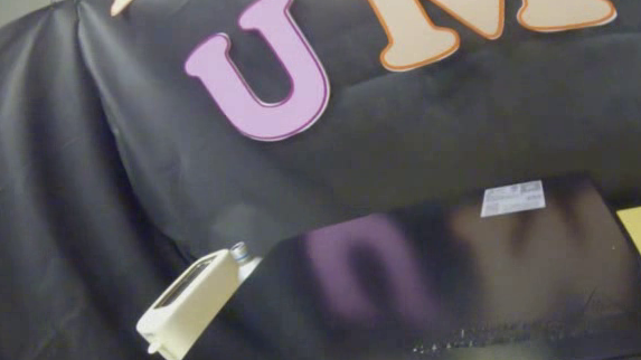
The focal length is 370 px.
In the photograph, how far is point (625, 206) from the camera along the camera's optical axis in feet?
1.455

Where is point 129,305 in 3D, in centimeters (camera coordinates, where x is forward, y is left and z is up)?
(78.6, 49.9, -30.5)

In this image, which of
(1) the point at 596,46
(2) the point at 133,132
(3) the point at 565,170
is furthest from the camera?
(2) the point at 133,132

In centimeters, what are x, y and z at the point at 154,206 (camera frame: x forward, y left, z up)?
(89.7, 43.5, -4.7)

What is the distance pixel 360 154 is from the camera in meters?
0.651

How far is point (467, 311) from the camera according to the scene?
0.501ft

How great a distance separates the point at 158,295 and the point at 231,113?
536mm

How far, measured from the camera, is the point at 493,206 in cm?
25.4

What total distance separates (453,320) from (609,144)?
0.483 meters

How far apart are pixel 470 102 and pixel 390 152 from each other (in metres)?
0.168

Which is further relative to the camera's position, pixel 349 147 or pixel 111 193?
pixel 111 193

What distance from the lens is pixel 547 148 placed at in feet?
1.601

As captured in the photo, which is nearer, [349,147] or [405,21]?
[405,21]

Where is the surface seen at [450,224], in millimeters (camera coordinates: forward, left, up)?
(257, -95, -35)

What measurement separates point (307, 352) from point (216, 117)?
0.661 meters

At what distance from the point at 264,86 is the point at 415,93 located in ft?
0.910

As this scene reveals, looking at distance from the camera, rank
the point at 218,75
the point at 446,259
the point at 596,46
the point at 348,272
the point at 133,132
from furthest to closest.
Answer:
the point at 133,132 > the point at 218,75 > the point at 596,46 > the point at 348,272 > the point at 446,259

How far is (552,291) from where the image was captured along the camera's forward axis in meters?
0.136

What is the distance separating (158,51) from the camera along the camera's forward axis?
0.740m

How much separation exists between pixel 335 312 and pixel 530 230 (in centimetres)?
13.6

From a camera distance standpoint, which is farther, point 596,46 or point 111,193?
point 111,193

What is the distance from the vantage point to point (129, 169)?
0.884 metres

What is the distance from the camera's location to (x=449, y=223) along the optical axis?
26.0 cm
